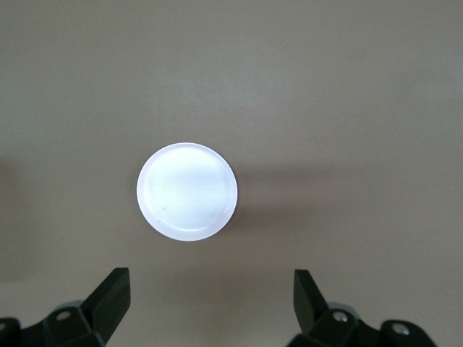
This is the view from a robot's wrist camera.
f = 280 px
Edge to edge, how wide is the white plate? Roughly is fine. Roughly 186 millimetres
The white plate is how far from the camera? Roughly is fine. Roughly 529 millimetres
